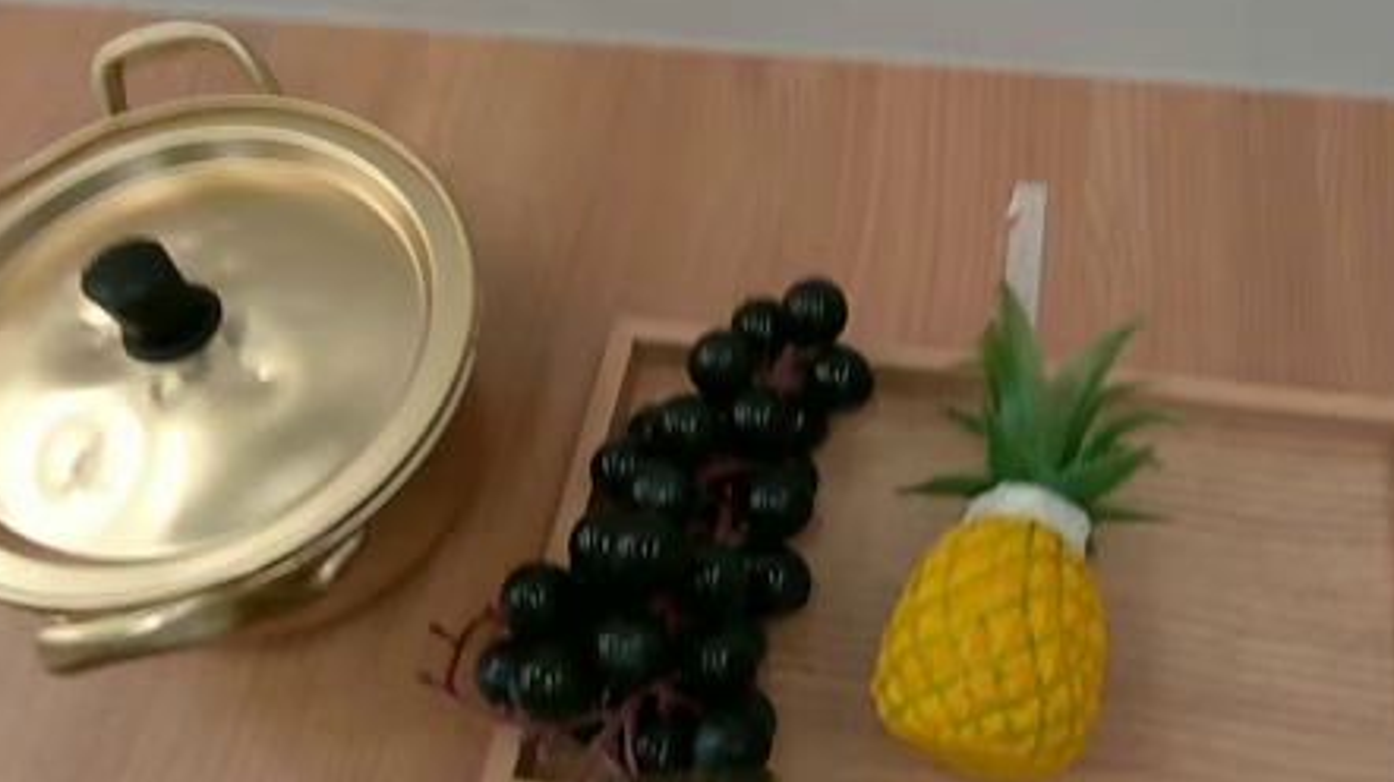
Q1. Someone wants to drag the yellow toy pineapple to the wooden tray near column 1278, row 774. Do they drag it right or left in the picture?
A1. right

Q2. To get the wooden tray near column 1278, row 774 over to the black knob, would it have to go right or left in the image?
A2. left

Q3. in the image, relative to the gold pot near column 162, row 379, is the wooden tray near column 1278, row 774 left or right?
A3. right

Q4. For the black knob to reach the yellow toy pineapple, which vertical direction in the image does it need to move?
A4. down

Q5. Is the black knob too wide to go between the gripper's fingers at their full opening of 1 cm?
A5. yes

